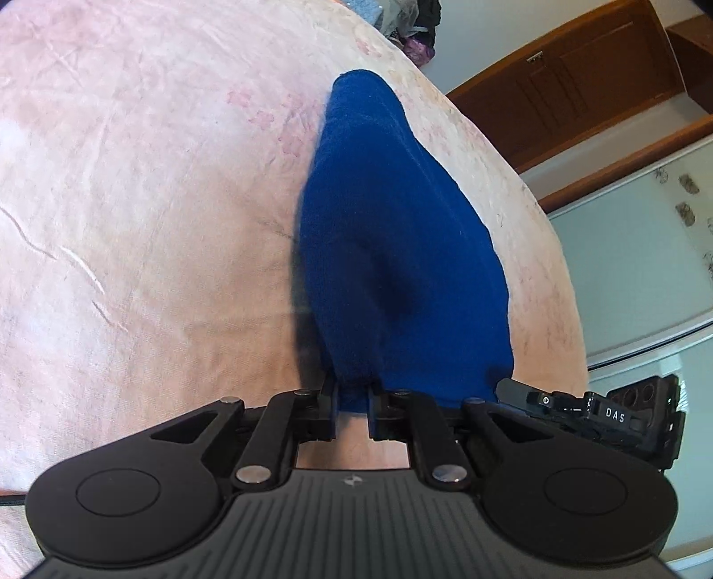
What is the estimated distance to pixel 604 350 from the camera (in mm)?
896

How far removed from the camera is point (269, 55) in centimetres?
22.9

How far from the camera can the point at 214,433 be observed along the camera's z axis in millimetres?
72

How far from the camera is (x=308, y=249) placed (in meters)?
0.167

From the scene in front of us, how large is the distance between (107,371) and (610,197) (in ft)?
5.507

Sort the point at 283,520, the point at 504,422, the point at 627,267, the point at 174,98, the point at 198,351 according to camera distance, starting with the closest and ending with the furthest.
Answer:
the point at 283,520, the point at 504,422, the point at 198,351, the point at 174,98, the point at 627,267

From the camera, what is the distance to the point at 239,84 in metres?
0.198

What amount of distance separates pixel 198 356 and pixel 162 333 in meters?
0.019

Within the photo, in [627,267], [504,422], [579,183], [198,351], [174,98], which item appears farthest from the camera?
[579,183]

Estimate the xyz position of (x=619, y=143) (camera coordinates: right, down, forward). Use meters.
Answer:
(2.022, -1.166, 1.712)

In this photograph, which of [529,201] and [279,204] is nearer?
[279,204]

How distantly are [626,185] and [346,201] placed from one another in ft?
5.188

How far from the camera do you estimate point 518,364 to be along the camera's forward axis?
362mm

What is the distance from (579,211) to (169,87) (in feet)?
5.280

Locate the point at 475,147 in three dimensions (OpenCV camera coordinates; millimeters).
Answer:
(228, -276, 544)

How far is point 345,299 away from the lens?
0.147 m

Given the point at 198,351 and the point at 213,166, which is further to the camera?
the point at 213,166

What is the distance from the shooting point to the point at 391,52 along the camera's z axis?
45.5 cm

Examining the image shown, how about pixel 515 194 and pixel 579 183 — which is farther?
pixel 579 183

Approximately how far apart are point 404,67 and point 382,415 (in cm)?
56.4

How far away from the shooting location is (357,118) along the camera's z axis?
0.697 ft

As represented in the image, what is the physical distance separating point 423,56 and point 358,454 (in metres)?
2.079

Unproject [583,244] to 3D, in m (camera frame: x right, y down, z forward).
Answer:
(0.988, -0.226, 1.166)
